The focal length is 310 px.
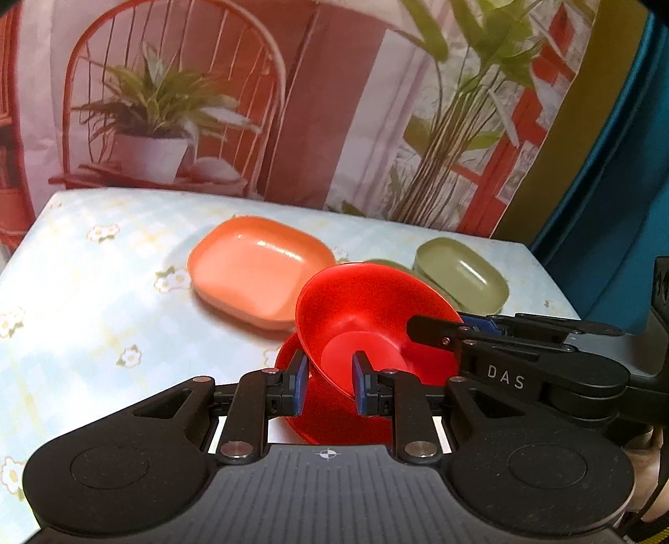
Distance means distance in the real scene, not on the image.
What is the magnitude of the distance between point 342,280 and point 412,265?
244 mm

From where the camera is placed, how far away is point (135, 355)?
0.235 m

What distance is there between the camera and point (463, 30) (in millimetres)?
343

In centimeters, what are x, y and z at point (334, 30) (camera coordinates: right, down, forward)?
(0.9, -36.7, 34.7)

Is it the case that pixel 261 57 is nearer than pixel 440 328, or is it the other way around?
pixel 440 328

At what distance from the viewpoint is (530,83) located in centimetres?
39.9

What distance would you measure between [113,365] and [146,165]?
0.383 meters

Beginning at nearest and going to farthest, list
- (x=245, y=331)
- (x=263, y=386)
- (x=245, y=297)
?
(x=263, y=386) → (x=245, y=331) → (x=245, y=297)

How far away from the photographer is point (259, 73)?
1.262ft

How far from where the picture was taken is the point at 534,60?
364 mm

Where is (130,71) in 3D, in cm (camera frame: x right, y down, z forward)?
(-31.1, -33.1, 33.2)

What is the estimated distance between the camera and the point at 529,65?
1.222 ft

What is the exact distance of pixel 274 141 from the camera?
1.564 ft

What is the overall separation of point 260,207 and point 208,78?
227 millimetres

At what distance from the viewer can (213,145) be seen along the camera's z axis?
1.510 feet

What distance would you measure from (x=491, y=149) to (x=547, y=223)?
38.6 centimetres

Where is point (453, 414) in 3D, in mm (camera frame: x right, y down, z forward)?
(37, 39, 81)

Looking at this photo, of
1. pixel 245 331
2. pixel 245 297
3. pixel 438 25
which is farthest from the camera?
pixel 438 25

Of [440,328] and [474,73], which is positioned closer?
[440,328]

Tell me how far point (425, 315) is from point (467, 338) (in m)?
0.053

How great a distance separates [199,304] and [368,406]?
0.804ft

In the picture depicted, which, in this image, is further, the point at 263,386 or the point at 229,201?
the point at 229,201

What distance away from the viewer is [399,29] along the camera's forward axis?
348mm
